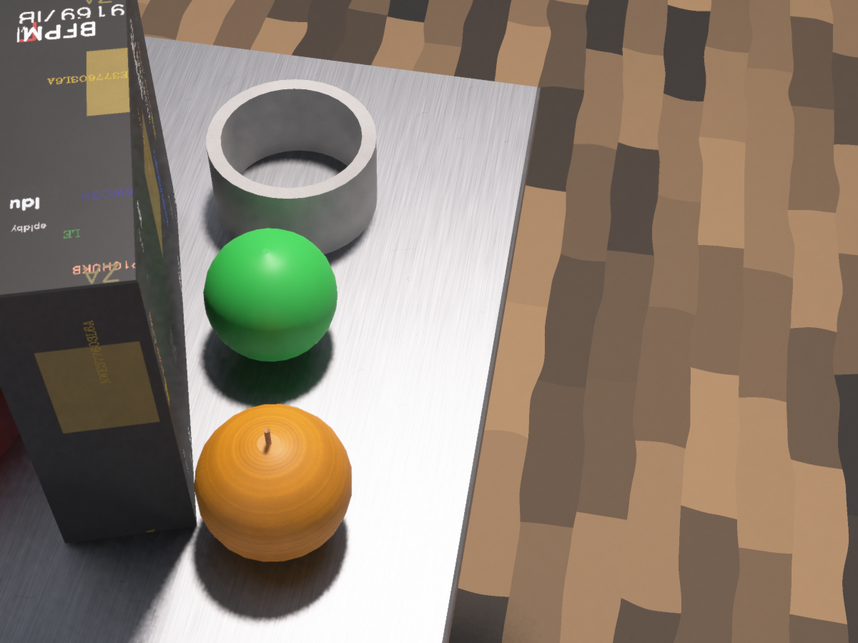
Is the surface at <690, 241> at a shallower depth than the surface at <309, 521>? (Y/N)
N
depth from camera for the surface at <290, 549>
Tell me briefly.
Roughly 57.1cm.
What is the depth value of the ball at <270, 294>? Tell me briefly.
Depth: 62.4cm.
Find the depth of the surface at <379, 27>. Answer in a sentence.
The depth is 177.2cm.
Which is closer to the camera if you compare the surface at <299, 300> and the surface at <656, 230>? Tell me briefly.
Looks like the surface at <299, 300>.
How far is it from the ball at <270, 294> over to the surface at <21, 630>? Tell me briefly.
approx 18.8cm
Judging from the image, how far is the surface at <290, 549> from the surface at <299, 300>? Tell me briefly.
Best guess: 12.4cm.
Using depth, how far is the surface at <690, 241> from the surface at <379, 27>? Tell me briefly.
About 53.3cm, straight-line.
